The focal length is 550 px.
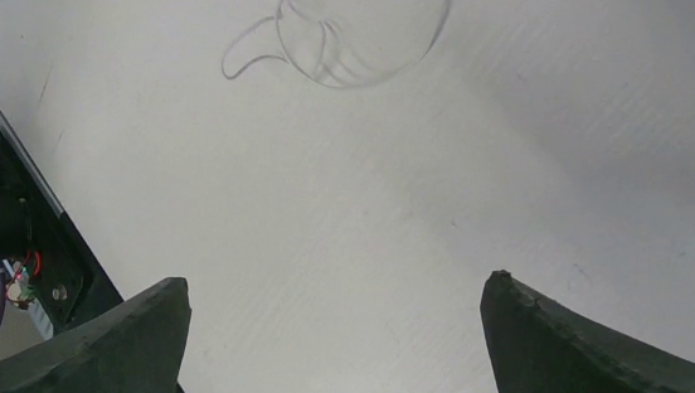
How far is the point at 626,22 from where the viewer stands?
21.5 cm

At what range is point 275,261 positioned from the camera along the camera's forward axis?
327 millimetres

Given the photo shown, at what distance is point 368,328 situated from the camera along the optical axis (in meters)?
0.29

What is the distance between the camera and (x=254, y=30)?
1.045 feet

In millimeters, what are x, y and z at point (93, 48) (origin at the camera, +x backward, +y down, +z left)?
(-406, -110, 190)

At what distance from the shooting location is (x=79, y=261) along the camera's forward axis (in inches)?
17.58

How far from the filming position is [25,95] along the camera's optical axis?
469 mm

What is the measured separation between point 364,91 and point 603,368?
0.22m

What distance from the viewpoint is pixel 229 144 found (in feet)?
1.11

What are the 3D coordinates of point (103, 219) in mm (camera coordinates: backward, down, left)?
(-422, 18, 191)

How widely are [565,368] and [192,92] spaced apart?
1.012 feet

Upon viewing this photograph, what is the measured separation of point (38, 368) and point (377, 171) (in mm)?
214

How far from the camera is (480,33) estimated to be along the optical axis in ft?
0.81

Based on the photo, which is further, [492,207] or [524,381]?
[492,207]

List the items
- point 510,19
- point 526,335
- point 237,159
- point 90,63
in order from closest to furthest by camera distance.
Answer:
point 526,335 < point 510,19 < point 237,159 < point 90,63

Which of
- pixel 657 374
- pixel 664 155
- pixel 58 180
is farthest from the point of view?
pixel 58 180

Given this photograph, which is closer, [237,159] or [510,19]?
[510,19]

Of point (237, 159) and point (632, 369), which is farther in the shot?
point (237, 159)

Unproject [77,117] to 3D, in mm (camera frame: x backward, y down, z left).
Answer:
(-429, -62, 214)

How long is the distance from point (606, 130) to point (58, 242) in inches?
16.71

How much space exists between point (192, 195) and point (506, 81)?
21.7cm

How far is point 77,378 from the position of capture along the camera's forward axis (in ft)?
0.27

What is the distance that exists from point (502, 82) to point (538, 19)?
0.03m
